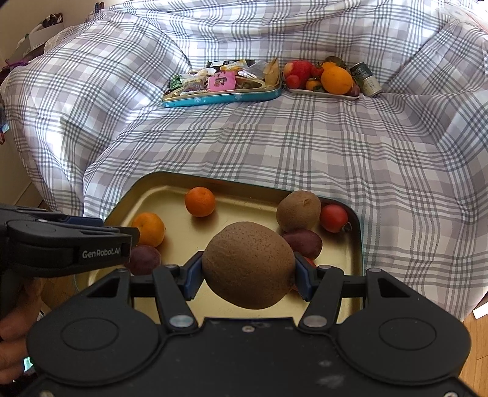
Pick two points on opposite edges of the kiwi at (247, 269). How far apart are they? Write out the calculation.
True size ≈ 4.4 cm
Edges: (230, 302), (269, 229)
Size in the image = √((269 − 230)² + (302 − 229)²) = 83 px
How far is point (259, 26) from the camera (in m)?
0.459
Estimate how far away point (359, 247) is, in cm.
22.3
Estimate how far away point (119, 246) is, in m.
0.125
